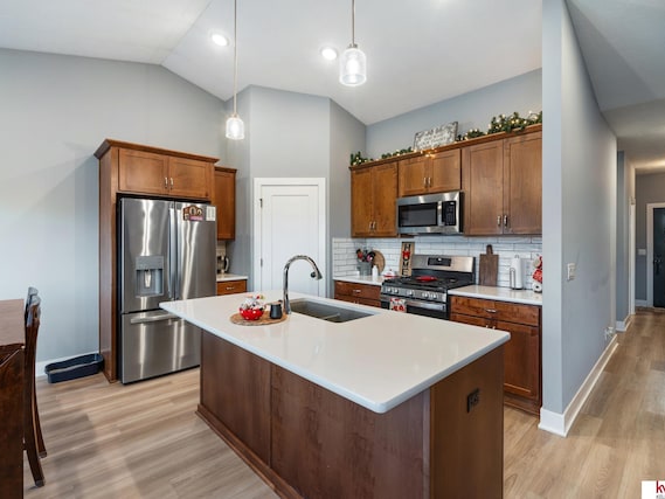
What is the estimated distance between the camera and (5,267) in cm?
330

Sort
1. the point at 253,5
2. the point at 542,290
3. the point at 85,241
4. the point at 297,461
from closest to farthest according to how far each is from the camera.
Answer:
the point at 297,461 < the point at 542,290 < the point at 253,5 < the point at 85,241

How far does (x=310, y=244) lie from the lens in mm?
4312

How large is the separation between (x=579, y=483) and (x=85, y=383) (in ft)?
12.8

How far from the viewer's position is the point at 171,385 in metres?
3.28

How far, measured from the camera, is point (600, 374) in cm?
335

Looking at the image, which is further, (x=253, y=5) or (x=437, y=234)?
(x=437, y=234)

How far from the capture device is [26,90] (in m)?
3.39

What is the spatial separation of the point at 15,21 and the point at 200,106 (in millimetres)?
1776

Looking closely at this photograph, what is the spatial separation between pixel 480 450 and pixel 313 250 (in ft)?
10.1

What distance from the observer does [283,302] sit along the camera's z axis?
7.32 ft

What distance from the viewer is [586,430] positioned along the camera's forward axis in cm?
240

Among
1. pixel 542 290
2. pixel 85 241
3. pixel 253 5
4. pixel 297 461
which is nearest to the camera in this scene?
pixel 297 461

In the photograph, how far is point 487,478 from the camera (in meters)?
1.52

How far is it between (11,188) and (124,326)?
167 centimetres

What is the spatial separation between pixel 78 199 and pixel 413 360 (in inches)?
151

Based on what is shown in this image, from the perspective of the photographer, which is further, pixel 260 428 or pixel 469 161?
pixel 469 161

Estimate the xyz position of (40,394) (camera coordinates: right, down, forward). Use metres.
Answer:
(-2.52, 1.25, 3.07)

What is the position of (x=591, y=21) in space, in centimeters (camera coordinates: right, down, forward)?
(183, -161, 246)

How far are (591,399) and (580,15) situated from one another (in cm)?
292

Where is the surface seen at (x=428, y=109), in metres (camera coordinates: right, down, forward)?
(1.12, -1.64, 4.10)

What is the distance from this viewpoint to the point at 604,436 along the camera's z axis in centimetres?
232
